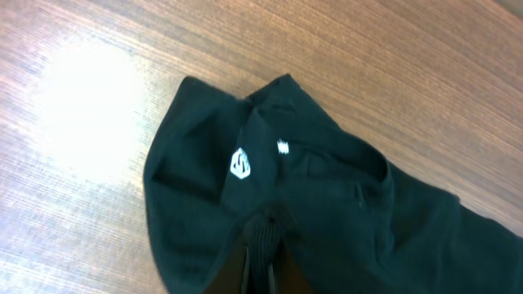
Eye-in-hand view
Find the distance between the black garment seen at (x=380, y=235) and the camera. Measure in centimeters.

23.6 centimeters

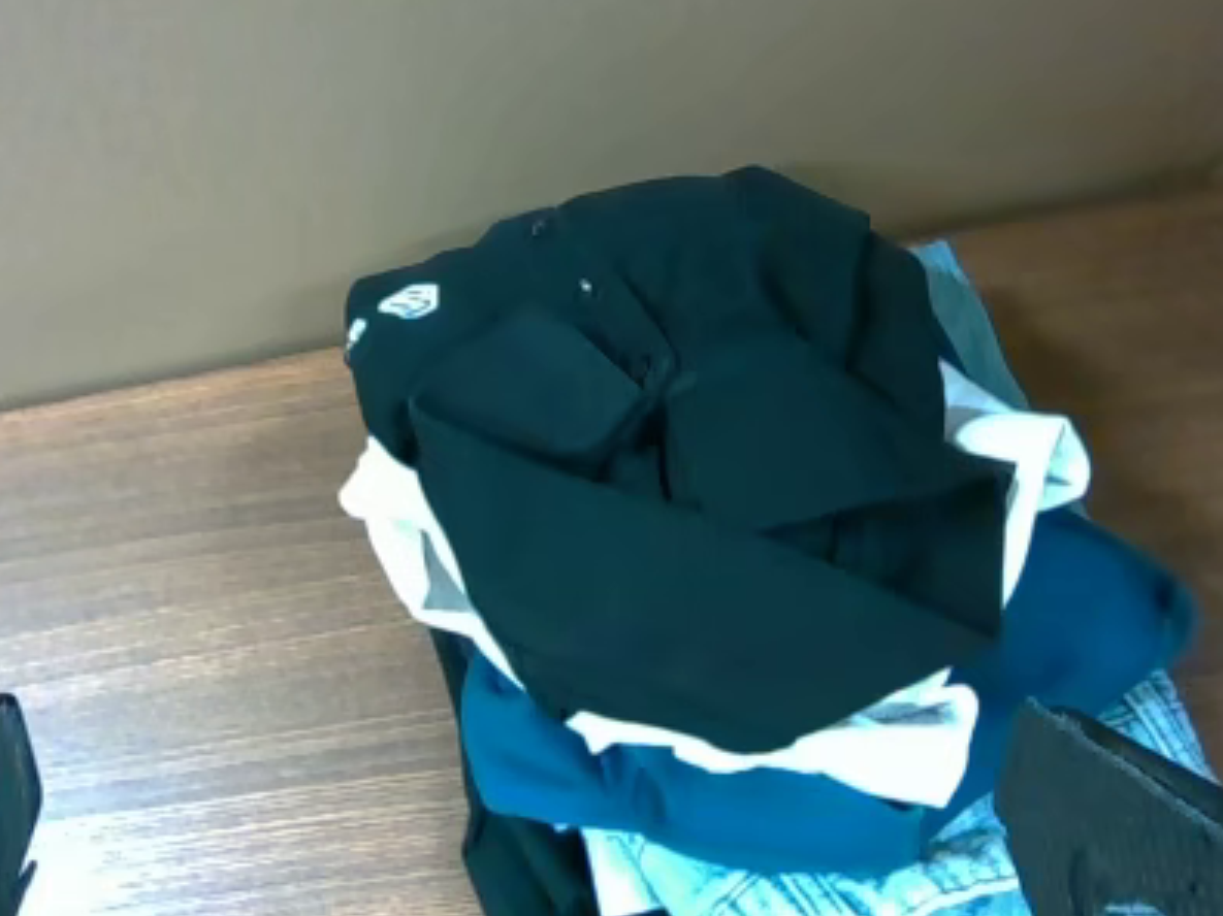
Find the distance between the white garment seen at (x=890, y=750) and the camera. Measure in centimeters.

29.8 centimeters

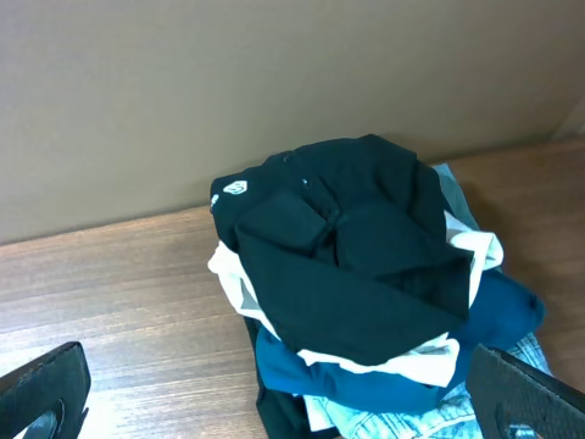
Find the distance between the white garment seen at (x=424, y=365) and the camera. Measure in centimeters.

29.7 centimeters

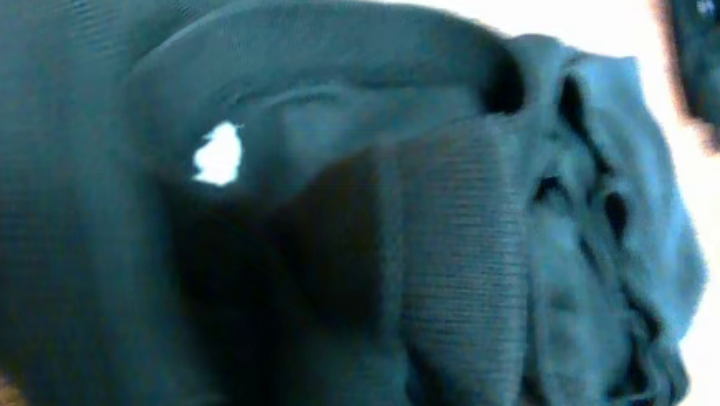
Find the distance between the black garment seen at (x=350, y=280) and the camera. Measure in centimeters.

8.3 centimeters

